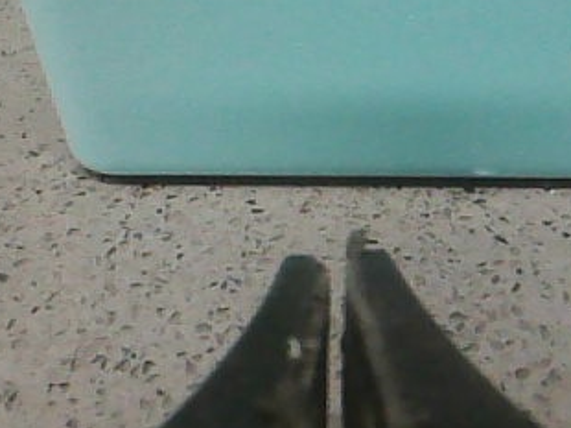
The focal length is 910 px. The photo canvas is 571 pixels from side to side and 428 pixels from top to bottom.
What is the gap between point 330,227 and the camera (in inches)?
7.77

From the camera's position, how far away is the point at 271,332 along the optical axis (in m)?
0.091

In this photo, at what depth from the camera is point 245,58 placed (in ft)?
0.584

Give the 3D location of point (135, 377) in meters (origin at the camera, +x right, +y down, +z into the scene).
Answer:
(-0.027, 0.029, 0.171)

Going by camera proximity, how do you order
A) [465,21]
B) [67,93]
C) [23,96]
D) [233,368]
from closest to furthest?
1. [233,368]
2. [465,21]
3. [67,93]
4. [23,96]

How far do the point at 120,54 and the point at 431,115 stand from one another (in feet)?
0.212

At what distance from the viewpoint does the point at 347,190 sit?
206 millimetres

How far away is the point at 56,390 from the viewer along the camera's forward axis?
0.169 m

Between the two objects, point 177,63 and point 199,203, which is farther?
point 199,203

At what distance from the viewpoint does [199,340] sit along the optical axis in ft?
0.578

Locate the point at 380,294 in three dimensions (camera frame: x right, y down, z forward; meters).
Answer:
(0.010, 0.009, 0.101)

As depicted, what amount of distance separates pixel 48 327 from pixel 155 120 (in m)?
0.046

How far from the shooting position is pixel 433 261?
189 millimetres

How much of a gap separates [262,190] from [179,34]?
0.152 feet

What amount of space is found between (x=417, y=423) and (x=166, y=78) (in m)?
0.121

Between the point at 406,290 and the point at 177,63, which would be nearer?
the point at 406,290

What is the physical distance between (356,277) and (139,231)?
10.1 centimetres

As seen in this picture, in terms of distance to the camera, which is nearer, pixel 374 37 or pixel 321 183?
pixel 374 37

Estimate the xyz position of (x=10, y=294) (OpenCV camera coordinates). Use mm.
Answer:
(-54, 15, 187)

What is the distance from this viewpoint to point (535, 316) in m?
0.178

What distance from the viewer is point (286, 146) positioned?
0.641 feet

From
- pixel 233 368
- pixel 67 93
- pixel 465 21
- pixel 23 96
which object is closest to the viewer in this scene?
pixel 233 368

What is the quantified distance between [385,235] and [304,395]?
4.62 inches
